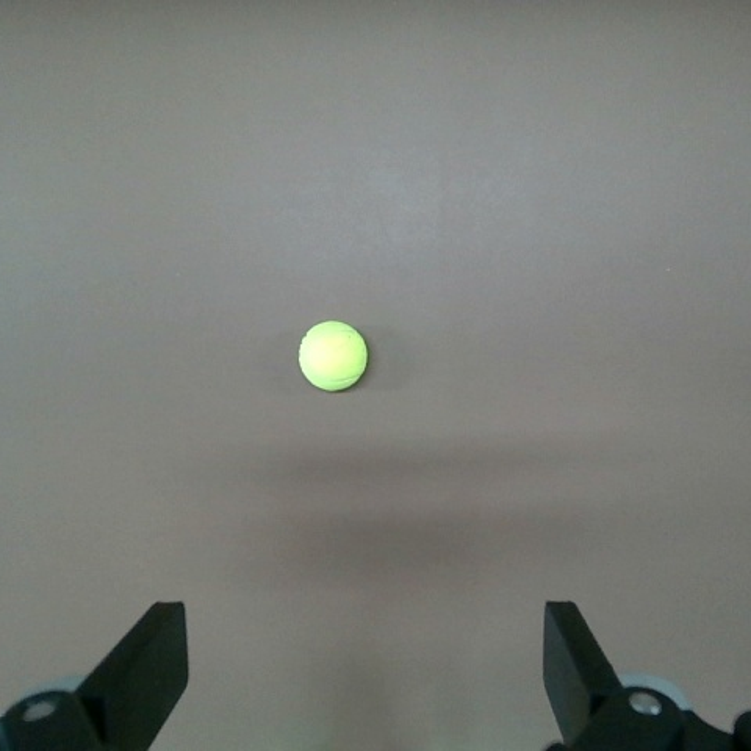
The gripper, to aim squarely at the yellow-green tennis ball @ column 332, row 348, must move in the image up.
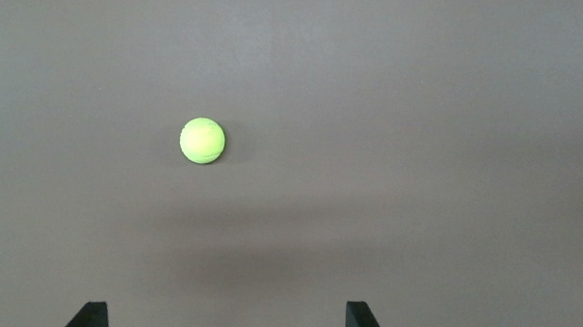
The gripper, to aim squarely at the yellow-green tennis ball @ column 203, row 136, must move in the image up.
